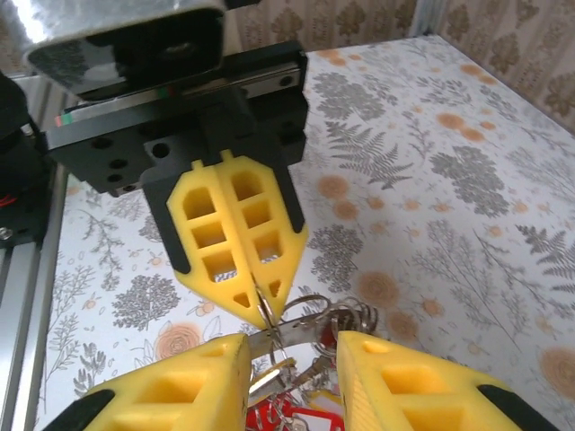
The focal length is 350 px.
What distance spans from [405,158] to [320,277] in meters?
0.22

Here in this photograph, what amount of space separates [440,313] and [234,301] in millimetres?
271

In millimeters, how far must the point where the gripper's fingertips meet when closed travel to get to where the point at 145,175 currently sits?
78

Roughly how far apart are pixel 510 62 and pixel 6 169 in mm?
785

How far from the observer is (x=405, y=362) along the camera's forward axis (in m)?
0.07

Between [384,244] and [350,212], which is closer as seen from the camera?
[384,244]

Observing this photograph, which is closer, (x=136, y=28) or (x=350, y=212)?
(x=136, y=28)

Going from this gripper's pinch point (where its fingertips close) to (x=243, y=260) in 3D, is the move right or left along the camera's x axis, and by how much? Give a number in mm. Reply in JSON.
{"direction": "left", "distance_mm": 18}

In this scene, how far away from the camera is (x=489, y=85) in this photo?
1.973 ft

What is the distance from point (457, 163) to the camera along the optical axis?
0.47 m

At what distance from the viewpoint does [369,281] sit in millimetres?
355

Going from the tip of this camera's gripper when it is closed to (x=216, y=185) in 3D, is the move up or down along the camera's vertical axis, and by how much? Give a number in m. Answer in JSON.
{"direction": "up", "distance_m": 0.046}

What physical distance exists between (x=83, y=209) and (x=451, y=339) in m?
0.42

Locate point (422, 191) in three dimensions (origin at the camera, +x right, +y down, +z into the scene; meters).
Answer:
(0.165, -0.029, 0.436)

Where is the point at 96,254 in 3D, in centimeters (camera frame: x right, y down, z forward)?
(-20.8, 4.2, 37.4)

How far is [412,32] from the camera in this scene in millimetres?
798

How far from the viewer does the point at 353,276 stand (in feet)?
1.18

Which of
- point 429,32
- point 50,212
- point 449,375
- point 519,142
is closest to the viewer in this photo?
point 449,375

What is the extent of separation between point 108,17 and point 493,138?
1.810 ft

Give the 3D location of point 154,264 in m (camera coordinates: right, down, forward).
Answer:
(-0.141, 0.051, 0.366)

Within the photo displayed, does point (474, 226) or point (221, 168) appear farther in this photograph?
point (474, 226)

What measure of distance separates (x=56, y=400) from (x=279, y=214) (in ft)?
0.93

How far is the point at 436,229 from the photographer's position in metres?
0.40

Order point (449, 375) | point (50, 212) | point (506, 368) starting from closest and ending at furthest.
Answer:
1. point (449, 375)
2. point (506, 368)
3. point (50, 212)

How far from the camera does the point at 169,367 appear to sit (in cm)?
7.1

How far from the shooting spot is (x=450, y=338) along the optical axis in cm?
31.6

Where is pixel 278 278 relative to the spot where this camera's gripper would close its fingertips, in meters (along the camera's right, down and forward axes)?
(-0.006, -0.012, 0.036)
